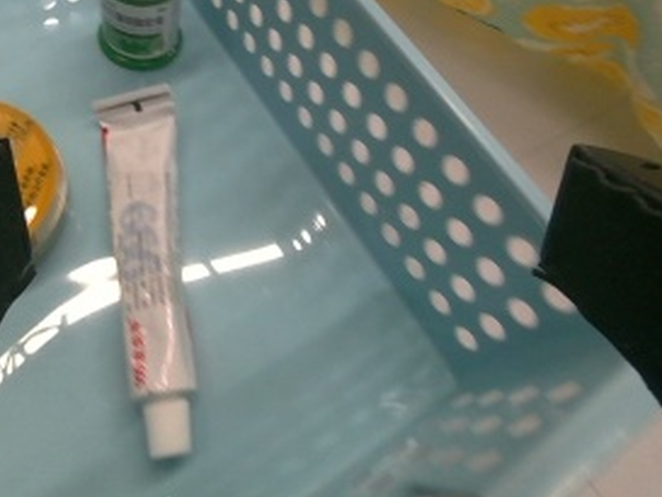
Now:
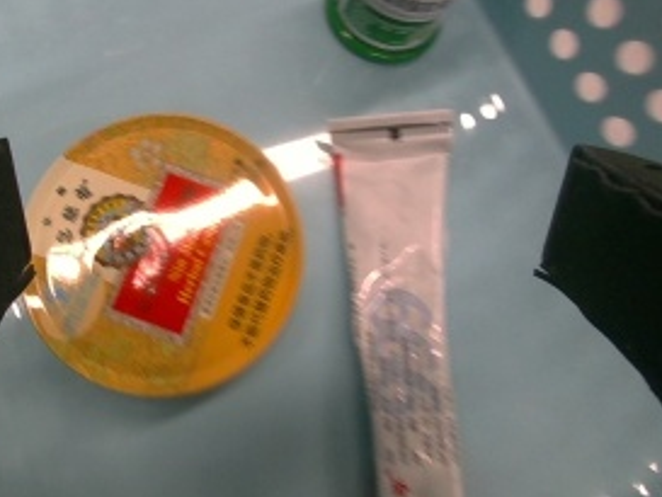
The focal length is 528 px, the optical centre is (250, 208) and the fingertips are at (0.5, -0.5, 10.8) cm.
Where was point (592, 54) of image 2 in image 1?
[260, 44]
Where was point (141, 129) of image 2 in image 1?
out of view
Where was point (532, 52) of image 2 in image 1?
[239, 52]
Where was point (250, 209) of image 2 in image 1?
[21, 152]
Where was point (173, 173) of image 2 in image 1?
out of view
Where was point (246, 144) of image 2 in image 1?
[18, 112]
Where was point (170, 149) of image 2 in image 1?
out of view
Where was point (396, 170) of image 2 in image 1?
[140, 131]
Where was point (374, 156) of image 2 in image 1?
[128, 125]
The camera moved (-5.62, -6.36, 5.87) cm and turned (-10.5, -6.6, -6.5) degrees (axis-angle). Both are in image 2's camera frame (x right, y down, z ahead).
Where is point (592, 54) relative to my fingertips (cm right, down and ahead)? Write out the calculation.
Match in image 1: (260, 44)
Lens distortion: small
Corrected for the turn = (260, 44) rotated by (10.5, 6.6, 6.5) degrees = (351, -66)
Disparity in x = 351 - 592 = -241 px
Pixels from centre = 351 - 250 = 101 px
Depth = (focal length × move right - pixels from centre × move ahead) / disparity = (528 × (-5.62) - 101 × 5.87) / (-241) = (-2967.36 - 592.87) / (-241) = -3560.23 / (-241) = 14.8 cm
Right of the camera = (x - centre x) × depth / focal length = (592 - 250) × 14.8 / 528 = 9.6 cm
Down from the camera = (y - centre y) × depth / focal length = (54 - 208) × 14.8 / 528 = -4.3 cm
Offset = (right, down, depth) - fingertips = (9.6, -4.3, 14.8) - (0.5, -0.5, 10.8) = (9.1, -3.8, 4.0) cm
Between the fingers? no
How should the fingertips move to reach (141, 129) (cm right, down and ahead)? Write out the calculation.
Match in image 1: out of view, so can't triangulate
Depth ≈ 13.5 cm
Right of the camera = (x - centre x) × depth / focal length = (141 - 250) × 13.5 / 528 = -2.8 cm
Down from the camera = (y - centre y) × depth / focal length = (129 - 208) × 13.5 / 528 = -2.0 cm
Offset = (right, down, depth) - fingertips = (-2.8, -2.0, 13.5) - (0.5, -0.5, 10.8) = (-3.3, -1.5, 2.7) cm
Between the fingers? no
